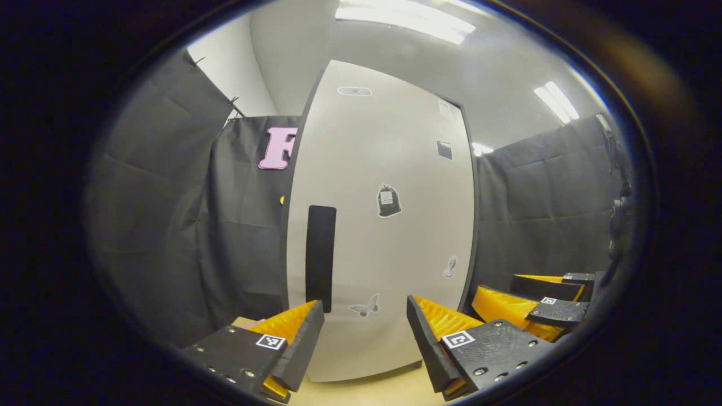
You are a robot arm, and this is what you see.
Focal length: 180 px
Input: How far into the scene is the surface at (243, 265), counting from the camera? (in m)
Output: 0.752 m.
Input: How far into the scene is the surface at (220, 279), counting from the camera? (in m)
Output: 0.687 m.
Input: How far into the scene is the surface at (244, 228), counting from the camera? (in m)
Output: 0.801 m.
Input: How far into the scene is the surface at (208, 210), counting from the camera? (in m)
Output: 0.743 m.
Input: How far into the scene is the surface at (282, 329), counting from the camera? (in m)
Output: 0.084 m.
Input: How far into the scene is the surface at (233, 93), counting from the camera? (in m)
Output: 1.220 m.
